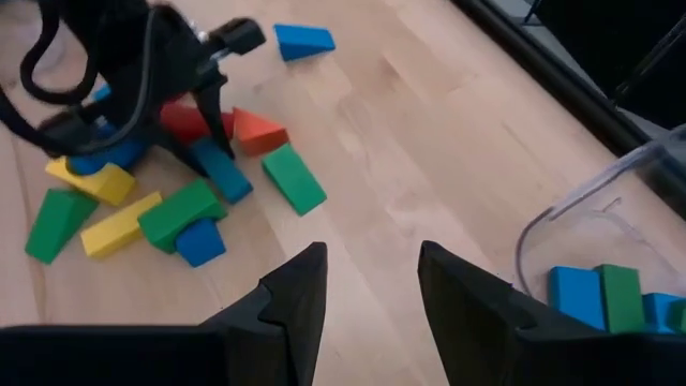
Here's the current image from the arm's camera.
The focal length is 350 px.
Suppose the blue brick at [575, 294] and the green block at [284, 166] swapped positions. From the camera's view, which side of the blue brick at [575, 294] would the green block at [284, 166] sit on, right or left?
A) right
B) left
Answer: A
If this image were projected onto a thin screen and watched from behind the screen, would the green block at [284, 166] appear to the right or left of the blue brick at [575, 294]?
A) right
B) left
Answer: A
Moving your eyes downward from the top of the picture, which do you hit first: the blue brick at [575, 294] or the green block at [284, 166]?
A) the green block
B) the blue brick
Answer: A
